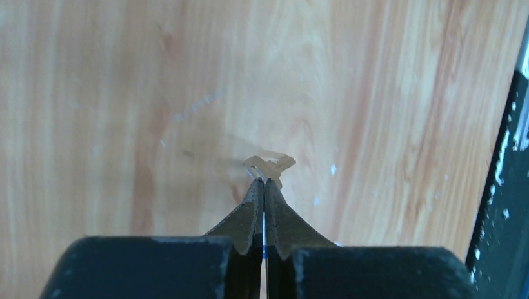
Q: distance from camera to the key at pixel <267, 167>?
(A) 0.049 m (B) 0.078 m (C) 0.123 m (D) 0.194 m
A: D
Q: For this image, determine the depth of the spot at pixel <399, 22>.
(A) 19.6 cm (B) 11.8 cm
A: A
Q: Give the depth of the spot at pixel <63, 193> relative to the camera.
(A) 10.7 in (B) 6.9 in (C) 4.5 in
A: B
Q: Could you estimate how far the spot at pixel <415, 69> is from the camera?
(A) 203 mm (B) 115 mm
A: A
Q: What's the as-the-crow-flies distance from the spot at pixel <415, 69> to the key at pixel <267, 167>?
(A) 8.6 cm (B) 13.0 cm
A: B
